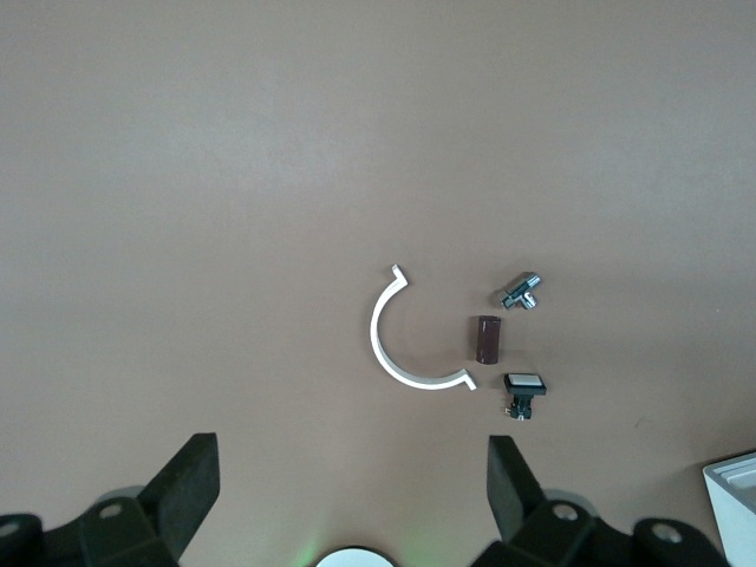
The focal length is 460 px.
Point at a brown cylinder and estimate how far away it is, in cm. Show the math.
Position in the image: (489, 325)
Edges: (487, 364), (489, 316)
Size in the image = √((489 - 487)² + (364 - 316)²) = 48 px
True size ≈ 6.5 cm
Distance = focal length · true size / size in the image = 460 · 6.5 / 48 = 62.3 cm
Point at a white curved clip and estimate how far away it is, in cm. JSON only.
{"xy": [461, 377], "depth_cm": 62.1}
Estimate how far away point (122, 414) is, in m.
0.678
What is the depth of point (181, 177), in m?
0.609
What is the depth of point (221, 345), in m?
0.650
